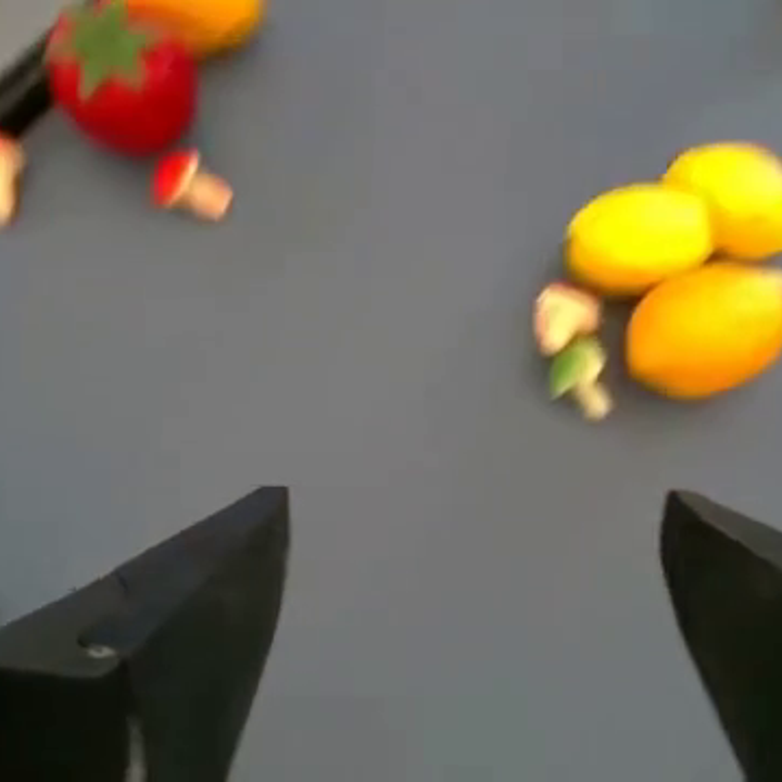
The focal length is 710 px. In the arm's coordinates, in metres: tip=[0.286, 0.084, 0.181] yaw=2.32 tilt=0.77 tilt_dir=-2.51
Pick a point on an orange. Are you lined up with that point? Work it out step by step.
Orange: at (715, 322)
Where the gripper would land if lowered vertically: (370, 638)
Error right in the picture ≈ 0.145 m
Error up in the picture ≈ 0.126 m
Picture right, in the arm's axes = (cos(yaw), sin(yaw)) = (cos(2.32), sin(2.32)) = (-0.681, 0.732)
Picture up, in the arm's axes = (-sin(yaw), cos(yaw)) = (-0.732, -0.681)
Move = error right * picture right + error up * picture up = 0.145 * (-0.681, 0.732) + 0.126 * (-0.732, -0.681) = (-0.191, 0.020) m
New position = tip + move = (0.286, 0.084) + (-0.191, 0.020) = (0.095, 0.104) m
Length of the move = sqrt((-0.191)^2 + 0.020^2) = 0.192 m
Lined up (within 0.02 m)? 0.192 >= 0.02, so no
